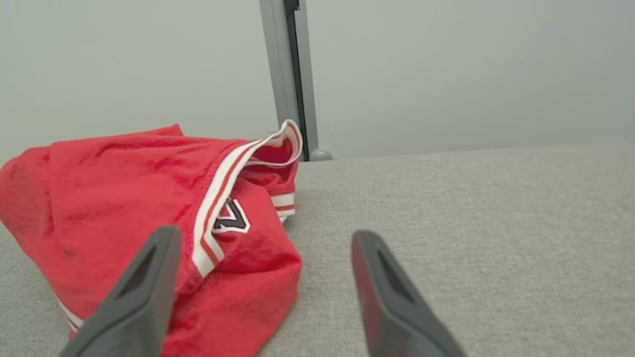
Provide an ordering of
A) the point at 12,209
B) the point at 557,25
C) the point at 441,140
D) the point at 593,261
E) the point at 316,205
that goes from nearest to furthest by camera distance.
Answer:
the point at 12,209
the point at 593,261
the point at 316,205
the point at 557,25
the point at 441,140

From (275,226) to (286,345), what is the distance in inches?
2.71

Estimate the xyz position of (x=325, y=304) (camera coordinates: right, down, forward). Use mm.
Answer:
(5, 77, 264)

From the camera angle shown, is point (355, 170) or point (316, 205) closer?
point (316, 205)

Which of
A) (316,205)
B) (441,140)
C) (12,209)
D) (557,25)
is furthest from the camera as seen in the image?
(441,140)

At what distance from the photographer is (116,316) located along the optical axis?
0.072m

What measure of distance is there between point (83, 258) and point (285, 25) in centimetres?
55.2

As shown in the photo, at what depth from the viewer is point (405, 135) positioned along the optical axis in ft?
2.463

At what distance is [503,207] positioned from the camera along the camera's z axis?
1.141ft

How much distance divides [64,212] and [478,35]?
0.617 metres

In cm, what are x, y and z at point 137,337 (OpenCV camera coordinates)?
(-3.3, 2.9, 7.4)

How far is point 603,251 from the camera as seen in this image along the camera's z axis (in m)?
0.295

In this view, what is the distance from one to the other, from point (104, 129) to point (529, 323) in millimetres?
755

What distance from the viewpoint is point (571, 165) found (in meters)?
0.409

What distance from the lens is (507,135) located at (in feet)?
2.417

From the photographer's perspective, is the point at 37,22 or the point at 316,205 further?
the point at 37,22

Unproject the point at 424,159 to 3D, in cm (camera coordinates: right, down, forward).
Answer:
(10.5, -1.9, 45.1)

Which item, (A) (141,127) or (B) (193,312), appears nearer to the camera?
(B) (193,312)

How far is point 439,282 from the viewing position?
27.5cm

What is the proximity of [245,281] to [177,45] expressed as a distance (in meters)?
0.575

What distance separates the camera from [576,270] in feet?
0.920

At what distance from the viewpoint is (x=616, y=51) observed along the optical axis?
26.19 inches

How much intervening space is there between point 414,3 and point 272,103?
25.9cm
